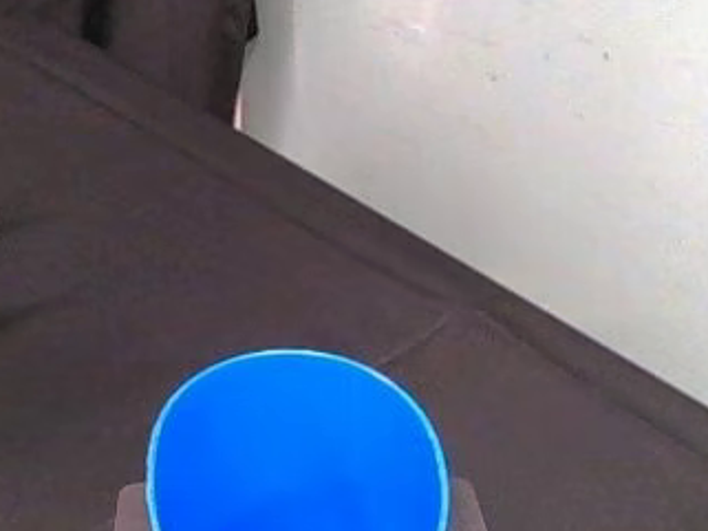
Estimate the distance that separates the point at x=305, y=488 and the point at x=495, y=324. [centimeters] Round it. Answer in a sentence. The direct distance between the point at x=305, y=488 and the point at x=495, y=324 works out to 31cm.
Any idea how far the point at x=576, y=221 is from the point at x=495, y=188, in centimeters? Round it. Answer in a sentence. The distance separating the point at x=576, y=221 and the point at x=495, y=188 is roughly 9cm.
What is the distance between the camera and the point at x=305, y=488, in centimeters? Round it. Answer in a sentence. Measured from the camera, the point at x=305, y=488 is 20cm away.
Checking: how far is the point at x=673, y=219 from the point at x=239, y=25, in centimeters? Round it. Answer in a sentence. The actual distance between the point at x=673, y=219 and the point at x=239, y=25 is close to 45cm.
